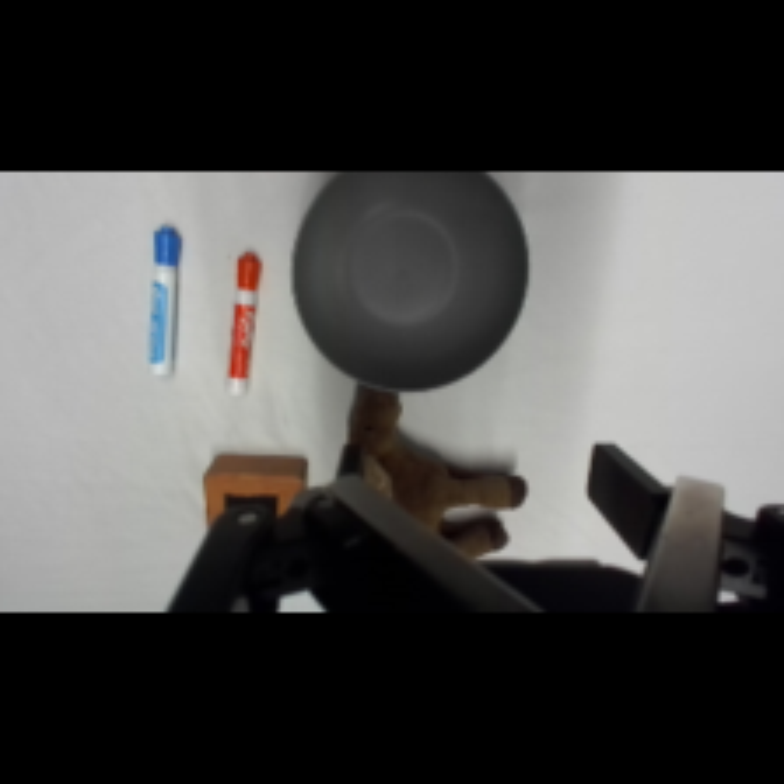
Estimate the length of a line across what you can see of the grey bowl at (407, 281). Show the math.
True size ≈ 17.7 cm
Edge pixels: (295, 281), (526, 281)
Size in pixels = 526 - 295 = 231 px
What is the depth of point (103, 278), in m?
0.355
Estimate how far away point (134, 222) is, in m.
0.342
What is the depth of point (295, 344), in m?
0.386
